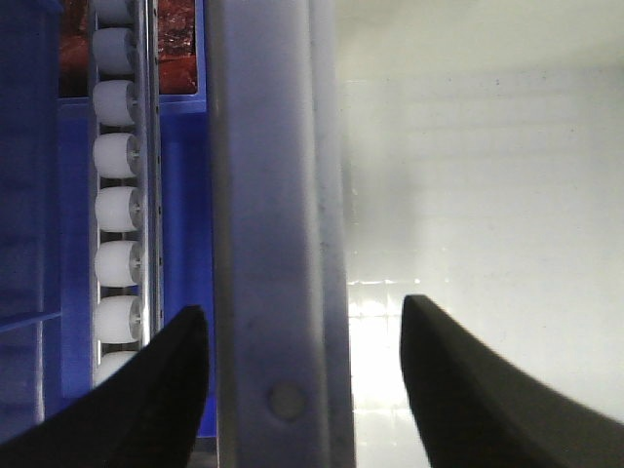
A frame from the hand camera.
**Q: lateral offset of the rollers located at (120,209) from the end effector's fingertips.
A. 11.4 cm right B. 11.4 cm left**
B

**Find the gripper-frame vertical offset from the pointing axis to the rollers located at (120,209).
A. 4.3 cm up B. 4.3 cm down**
B

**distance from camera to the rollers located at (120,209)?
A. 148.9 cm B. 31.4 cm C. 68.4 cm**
B

